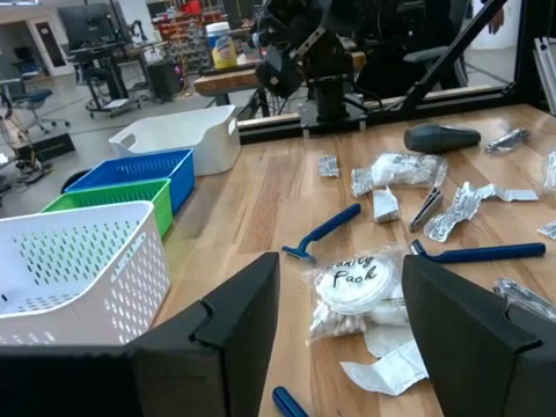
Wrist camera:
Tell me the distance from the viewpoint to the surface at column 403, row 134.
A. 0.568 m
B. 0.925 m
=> A
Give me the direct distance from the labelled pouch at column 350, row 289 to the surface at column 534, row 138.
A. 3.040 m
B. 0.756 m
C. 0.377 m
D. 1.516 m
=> C
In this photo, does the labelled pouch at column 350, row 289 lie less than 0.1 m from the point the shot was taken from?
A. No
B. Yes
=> A
